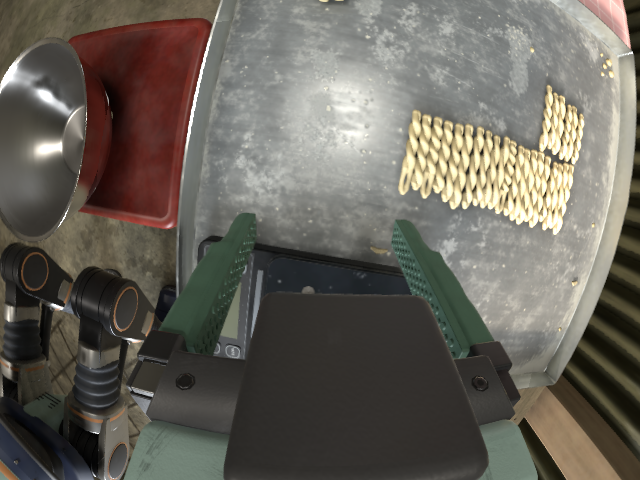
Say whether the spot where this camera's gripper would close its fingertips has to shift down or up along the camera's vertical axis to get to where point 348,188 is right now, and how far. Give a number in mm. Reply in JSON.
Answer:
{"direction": "up", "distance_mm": 38}

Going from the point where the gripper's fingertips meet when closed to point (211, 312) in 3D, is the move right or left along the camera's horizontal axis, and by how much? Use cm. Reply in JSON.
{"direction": "left", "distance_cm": 4.0}

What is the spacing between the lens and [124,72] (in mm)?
300

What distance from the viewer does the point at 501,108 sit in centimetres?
22.4

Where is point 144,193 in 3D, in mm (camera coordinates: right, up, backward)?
(-245, 65, -347)

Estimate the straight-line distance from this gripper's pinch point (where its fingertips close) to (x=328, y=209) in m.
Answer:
0.084

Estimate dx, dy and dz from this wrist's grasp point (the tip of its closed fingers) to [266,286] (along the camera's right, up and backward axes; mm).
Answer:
(-48, -46, -68)

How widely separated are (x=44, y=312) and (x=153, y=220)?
535mm

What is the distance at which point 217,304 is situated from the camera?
0.321 ft

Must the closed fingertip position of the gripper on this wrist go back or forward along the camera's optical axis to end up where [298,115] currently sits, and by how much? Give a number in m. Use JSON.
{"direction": "forward", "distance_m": 0.060}

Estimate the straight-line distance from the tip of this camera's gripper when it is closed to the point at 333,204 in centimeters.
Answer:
8.5

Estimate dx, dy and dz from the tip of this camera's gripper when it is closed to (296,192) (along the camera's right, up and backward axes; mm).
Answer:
(-23, 34, -77)

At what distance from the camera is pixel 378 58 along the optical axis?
0.705 feet

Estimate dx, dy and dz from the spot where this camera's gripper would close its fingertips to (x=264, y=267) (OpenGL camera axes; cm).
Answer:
(-5.0, -3.0, -7.4)

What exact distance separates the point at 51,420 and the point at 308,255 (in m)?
0.659

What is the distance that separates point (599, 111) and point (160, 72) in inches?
23.07

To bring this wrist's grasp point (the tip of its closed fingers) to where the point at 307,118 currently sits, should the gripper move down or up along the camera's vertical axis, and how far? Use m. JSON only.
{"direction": "up", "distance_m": 0.096}

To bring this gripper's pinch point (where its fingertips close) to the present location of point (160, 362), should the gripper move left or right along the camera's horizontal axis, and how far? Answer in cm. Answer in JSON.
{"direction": "left", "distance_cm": 4.7}

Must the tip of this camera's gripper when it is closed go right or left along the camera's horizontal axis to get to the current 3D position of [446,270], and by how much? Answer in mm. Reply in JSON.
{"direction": "right", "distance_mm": 52}

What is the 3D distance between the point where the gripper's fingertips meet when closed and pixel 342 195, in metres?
0.086
